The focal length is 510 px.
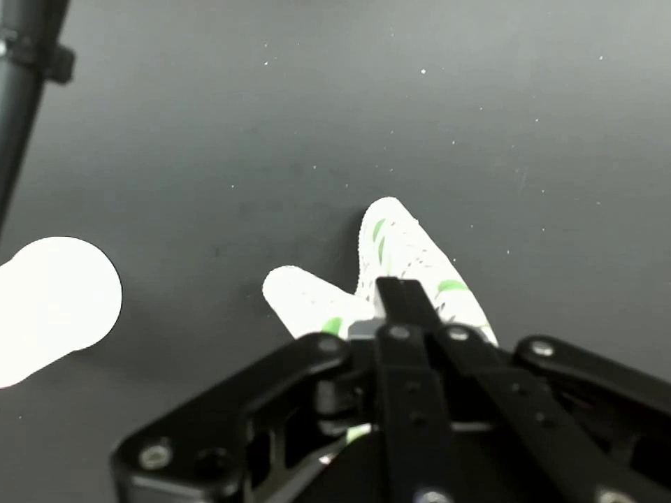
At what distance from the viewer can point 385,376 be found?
0.102m

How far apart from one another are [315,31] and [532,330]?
0.994 feet

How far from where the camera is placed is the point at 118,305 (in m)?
0.394

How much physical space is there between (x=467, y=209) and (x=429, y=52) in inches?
4.99

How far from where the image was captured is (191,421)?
9.2 cm

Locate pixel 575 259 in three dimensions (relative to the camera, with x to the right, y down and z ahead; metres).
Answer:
(0.202, 0.007, 0.444)

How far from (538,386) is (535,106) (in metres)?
0.368

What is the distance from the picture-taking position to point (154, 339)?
0.404 metres

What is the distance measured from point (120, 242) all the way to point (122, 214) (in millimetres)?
22

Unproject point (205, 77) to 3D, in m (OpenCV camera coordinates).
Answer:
(-0.097, -0.130, 0.381)

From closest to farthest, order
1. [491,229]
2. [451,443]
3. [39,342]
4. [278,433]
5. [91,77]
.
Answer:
[451,443] → [278,433] → [39,342] → [91,77] → [491,229]

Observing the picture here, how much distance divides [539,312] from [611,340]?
0.073 m

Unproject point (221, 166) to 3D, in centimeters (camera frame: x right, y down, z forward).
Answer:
(-8.8, -6.6, 39.2)

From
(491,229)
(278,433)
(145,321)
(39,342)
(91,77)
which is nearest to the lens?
(278,433)

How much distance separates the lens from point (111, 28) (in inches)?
14.44

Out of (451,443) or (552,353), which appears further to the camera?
(552,353)

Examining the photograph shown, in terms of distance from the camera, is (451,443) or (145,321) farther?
(145,321)

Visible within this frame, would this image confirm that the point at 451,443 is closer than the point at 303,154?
Yes

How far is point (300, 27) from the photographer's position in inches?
15.16

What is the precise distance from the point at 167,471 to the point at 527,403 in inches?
2.52

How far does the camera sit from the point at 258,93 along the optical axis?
38.8 centimetres

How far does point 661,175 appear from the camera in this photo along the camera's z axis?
0.443m

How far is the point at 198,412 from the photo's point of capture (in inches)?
3.74
